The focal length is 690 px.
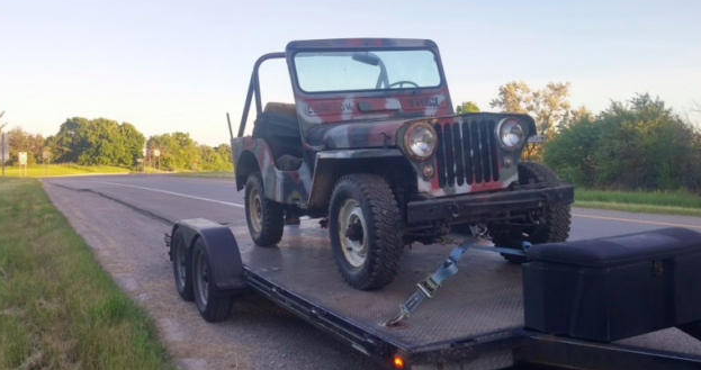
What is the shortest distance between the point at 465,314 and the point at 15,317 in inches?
154

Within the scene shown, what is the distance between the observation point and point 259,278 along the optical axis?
525 centimetres

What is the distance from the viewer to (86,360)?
470 cm

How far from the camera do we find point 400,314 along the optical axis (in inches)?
149

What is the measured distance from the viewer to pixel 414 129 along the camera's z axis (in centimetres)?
455

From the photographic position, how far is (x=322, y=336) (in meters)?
5.39

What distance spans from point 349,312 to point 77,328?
8.03 feet

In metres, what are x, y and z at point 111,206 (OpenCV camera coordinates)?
(-6.50, 0.58, 18.93)

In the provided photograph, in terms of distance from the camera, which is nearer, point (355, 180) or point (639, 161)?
point (355, 180)

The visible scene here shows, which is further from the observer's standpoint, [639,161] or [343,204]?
[639,161]

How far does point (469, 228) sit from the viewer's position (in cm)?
543

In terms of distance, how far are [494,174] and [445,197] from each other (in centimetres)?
45

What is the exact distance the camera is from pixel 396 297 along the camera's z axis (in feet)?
14.5

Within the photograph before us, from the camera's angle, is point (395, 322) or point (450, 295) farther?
point (450, 295)

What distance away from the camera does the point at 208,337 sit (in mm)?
5526

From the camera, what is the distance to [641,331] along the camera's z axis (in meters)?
3.27

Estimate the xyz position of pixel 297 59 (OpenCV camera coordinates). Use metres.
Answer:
(-0.49, -1.17, 6.45)

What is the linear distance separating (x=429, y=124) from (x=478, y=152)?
1.53 ft

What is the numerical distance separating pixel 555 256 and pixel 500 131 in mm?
1780

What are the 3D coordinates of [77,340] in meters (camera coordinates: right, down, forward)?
(-1.98, 1.13, 5.04)

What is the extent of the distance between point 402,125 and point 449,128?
1.20 ft

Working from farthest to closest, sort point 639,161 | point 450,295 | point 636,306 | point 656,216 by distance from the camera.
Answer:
point 639,161 → point 656,216 → point 450,295 → point 636,306

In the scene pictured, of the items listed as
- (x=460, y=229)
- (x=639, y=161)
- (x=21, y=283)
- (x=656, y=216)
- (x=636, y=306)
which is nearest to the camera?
(x=636, y=306)
